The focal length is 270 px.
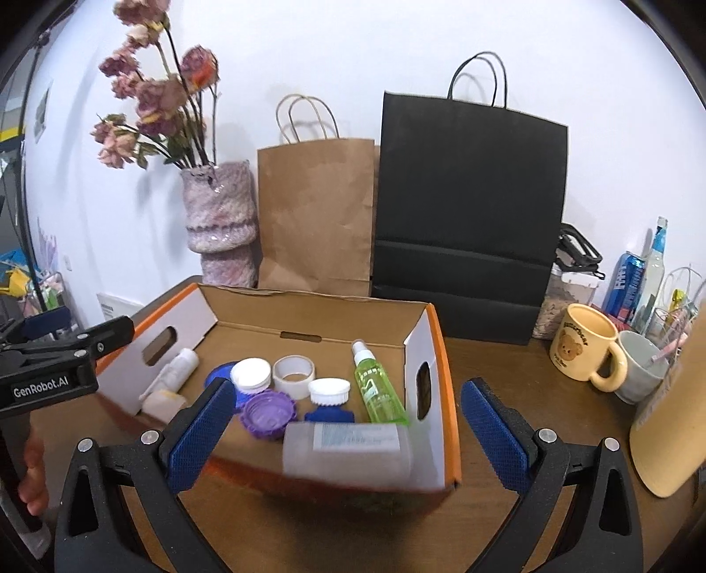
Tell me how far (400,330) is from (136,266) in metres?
0.79

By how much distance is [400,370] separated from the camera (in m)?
0.30

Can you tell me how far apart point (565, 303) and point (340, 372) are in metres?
0.34

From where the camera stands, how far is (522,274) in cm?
30.6

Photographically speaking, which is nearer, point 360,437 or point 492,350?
point 360,437

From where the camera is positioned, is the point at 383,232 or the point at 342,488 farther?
the point at 383,232

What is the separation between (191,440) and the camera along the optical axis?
2.56 inches

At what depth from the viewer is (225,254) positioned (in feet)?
1.37

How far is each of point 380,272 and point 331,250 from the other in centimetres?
8.8

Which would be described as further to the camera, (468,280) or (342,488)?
(468,280)

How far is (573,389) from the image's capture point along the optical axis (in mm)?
249

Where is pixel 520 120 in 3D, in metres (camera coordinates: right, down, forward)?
(0.206, -0.216, 0.225)

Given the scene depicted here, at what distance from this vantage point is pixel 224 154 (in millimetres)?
432

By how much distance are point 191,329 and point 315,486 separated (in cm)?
27.9

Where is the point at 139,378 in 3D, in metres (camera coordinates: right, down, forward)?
(-0.231, 0.088, 0.224)

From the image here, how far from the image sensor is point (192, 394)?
0.25m

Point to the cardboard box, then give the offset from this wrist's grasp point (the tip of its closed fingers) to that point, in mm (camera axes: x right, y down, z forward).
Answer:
(309, 315), offset (-52, -15, 213)

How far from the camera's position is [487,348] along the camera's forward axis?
34.1 centimetres
